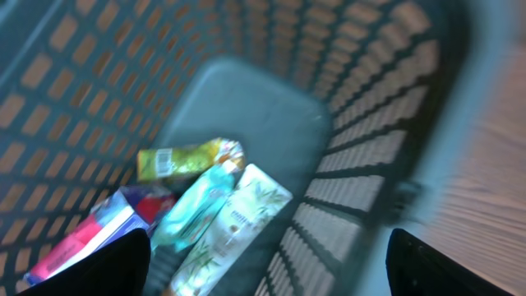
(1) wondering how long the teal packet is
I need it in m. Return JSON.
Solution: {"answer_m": 0.116}
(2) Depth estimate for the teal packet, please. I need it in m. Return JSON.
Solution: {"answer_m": 0.322}
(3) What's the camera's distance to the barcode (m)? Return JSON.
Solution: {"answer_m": 0.348}
